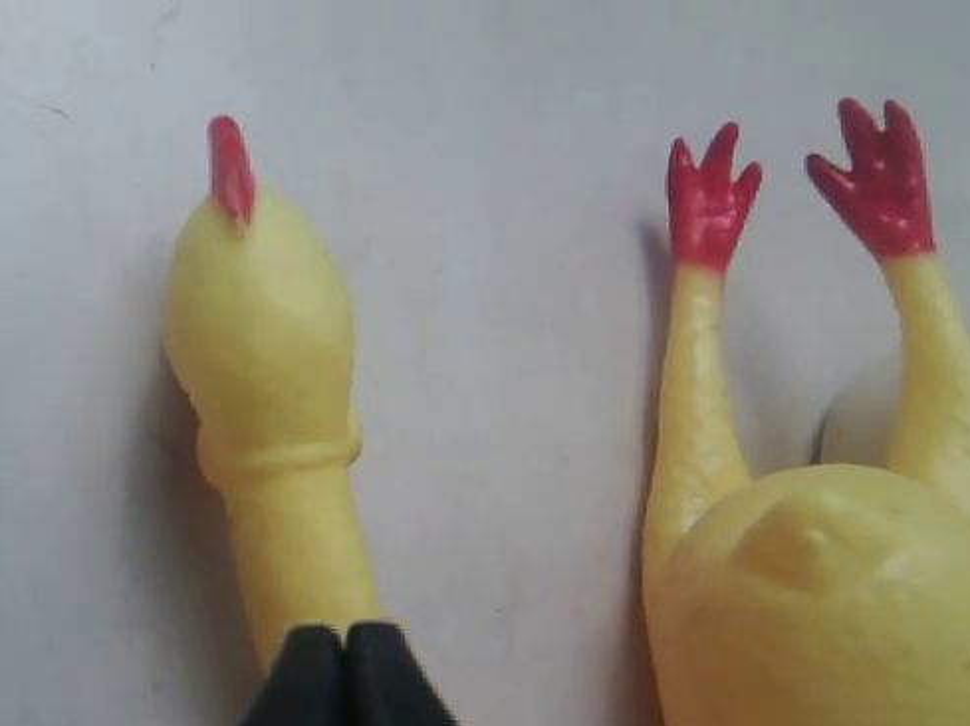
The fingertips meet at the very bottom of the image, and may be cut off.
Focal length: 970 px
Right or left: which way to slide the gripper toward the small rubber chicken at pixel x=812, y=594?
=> right
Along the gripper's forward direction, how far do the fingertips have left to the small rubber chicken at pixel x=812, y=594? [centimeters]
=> 7.3
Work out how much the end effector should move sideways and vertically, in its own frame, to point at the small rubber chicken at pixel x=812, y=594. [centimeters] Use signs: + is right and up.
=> [9.6, -2.8]
